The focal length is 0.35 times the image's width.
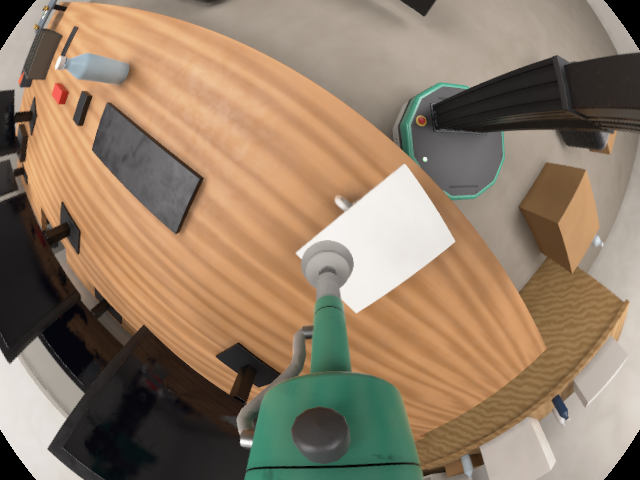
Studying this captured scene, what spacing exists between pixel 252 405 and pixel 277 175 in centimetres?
40.6

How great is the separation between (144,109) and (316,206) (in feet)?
1.67

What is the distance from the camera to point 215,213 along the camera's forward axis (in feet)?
1.50

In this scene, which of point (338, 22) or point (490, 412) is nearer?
point (338, 22)

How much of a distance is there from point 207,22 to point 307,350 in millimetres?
1810

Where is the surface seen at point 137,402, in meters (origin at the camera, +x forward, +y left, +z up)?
(0.275, 0.394, -0.351)

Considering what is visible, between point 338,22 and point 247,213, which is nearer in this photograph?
point 247,213

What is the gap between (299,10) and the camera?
77.7 cm

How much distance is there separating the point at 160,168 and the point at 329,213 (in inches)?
15.92

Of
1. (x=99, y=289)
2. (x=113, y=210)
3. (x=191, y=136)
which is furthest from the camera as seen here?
(x=99, y=289)

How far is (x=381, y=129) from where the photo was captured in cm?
102.0

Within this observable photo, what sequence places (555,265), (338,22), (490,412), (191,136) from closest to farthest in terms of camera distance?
(191,136)
(338,22)
(490,412)
(555,265)

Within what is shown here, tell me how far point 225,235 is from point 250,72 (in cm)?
35.7

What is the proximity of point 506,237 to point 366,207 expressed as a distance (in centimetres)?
146.4

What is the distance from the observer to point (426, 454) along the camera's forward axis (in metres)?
1.00

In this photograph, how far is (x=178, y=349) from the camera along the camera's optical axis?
2.164ft

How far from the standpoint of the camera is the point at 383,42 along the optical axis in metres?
0.83

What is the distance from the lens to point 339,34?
834 mm

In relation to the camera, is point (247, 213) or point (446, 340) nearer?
point (247, 213)

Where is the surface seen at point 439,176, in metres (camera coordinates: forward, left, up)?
(0.848, -0.516, 0.274)

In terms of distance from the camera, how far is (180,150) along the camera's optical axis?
1.343ft

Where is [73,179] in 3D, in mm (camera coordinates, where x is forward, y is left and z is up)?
(444, 919, 226)

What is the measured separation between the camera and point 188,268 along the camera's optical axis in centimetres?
51.7
